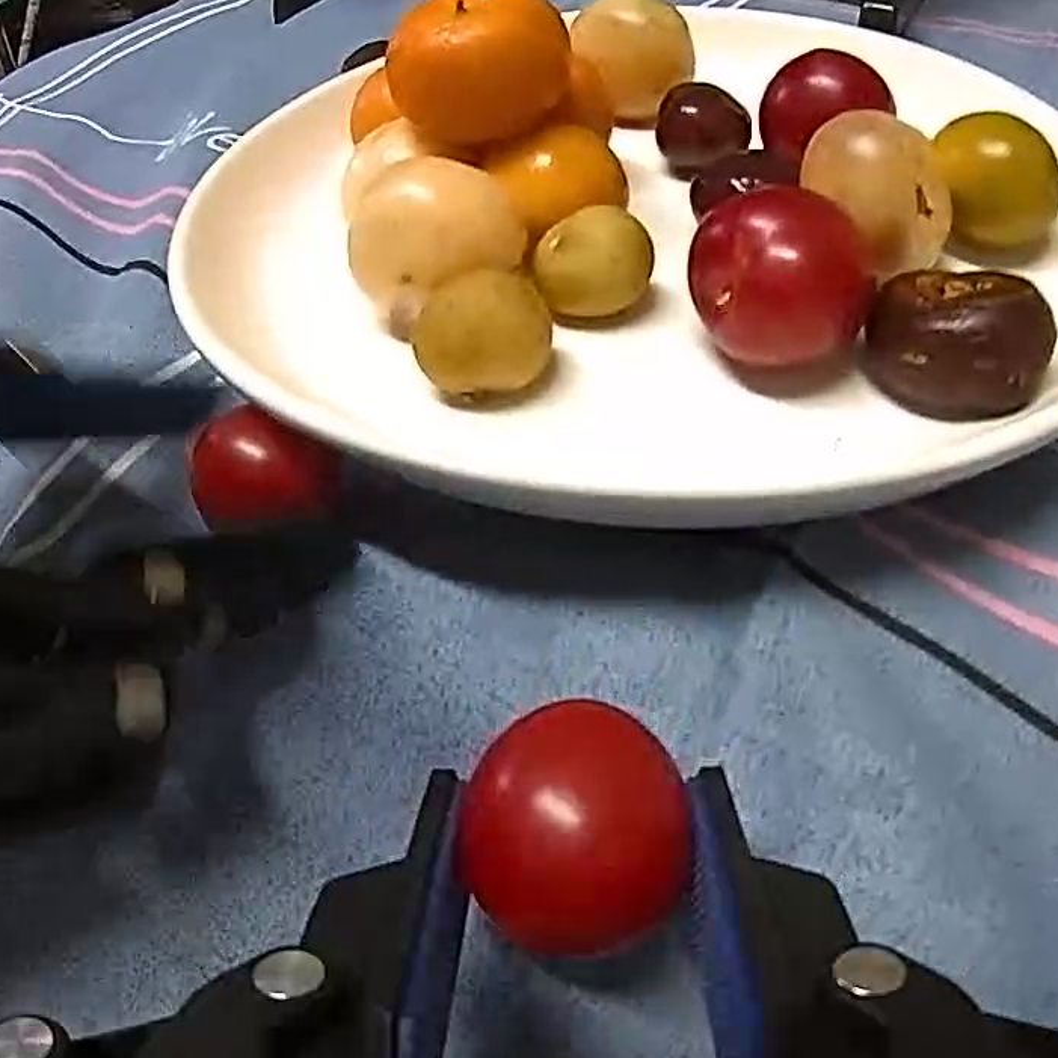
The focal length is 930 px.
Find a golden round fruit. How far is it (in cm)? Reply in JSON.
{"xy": [482, 337], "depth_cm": 18.2}
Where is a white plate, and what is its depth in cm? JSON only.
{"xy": [640, 424], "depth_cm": 19.0}
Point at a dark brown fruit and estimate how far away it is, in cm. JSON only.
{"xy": [951, 343], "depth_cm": 16.9}
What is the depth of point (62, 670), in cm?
11.0
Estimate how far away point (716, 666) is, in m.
0.155
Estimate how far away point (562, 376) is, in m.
0.201
